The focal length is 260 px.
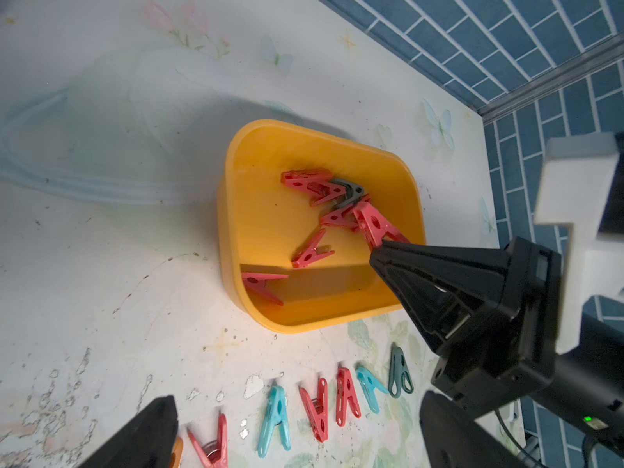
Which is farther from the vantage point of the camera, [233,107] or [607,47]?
[607,47]

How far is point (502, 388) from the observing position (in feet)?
0.44

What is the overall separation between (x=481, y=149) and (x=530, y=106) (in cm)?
15.2

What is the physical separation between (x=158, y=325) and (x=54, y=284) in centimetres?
7.2

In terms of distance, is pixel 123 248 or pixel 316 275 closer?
pixel 123 248

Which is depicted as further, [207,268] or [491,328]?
[207,268]

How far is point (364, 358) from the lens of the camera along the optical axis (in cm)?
32.5

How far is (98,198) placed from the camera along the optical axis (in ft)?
0.63

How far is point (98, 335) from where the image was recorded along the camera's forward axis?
177mm

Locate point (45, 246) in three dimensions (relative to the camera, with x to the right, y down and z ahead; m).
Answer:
(-0.182, 0.008, 0.169)

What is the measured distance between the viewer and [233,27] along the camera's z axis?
29.0 cm

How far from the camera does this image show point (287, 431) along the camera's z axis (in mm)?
238

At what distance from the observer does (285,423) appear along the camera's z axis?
23.8 centimetres

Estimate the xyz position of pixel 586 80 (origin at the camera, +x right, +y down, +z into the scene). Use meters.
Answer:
(0.566, -0.296, 0.593)

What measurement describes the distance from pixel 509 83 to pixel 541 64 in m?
0.06

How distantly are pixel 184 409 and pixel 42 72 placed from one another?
260 millimetres

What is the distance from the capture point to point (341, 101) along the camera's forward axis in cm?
37.8
